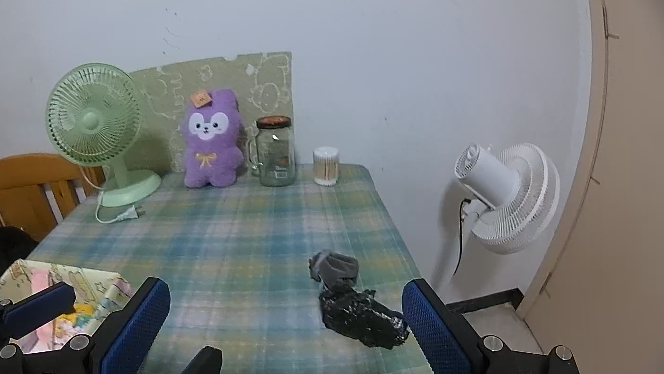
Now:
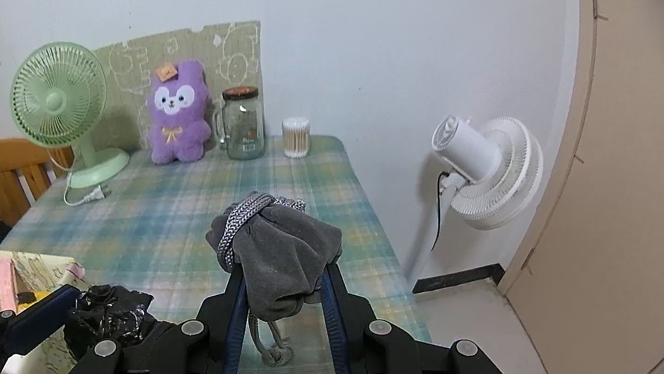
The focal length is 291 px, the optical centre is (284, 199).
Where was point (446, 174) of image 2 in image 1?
[468, 201]
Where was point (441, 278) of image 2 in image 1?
[462, 304]
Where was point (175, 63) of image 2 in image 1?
[208, 90]
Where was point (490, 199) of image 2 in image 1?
[509, 224]
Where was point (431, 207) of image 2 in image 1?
[453, 233]
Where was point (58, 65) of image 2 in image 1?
[95, 86]
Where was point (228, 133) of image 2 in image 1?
[261, 160]
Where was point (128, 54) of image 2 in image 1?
[162, 79]
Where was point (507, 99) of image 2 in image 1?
[525, 125]
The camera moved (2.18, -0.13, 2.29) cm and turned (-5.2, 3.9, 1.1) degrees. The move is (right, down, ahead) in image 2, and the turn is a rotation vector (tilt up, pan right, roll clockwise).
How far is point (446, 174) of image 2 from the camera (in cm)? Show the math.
Match in image 1: (468, 201)
Lens distortion: too large to triangulate
Depth by eye ≈ 60.6 cm
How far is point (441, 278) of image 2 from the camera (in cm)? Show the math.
Match in image 1: (462, 304)
Lens distortion: too large to triangulate
Depth by eye ≈ 108.9 cm
